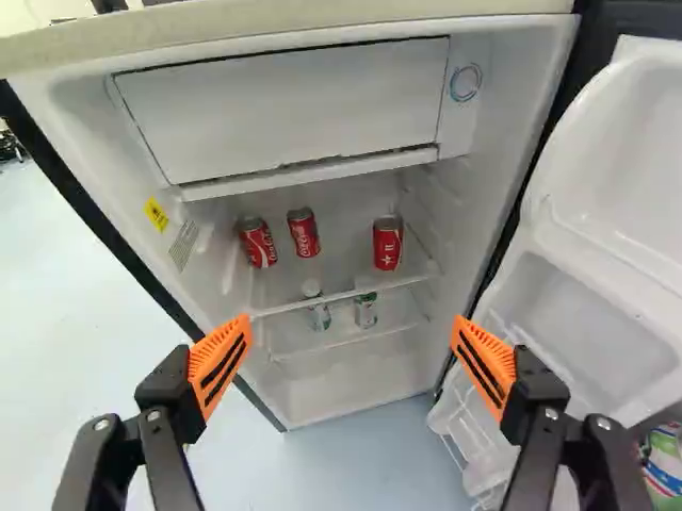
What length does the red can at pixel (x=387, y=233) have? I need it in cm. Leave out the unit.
10.6

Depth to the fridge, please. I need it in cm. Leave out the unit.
27.3

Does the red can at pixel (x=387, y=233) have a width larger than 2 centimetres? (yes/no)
Yes.

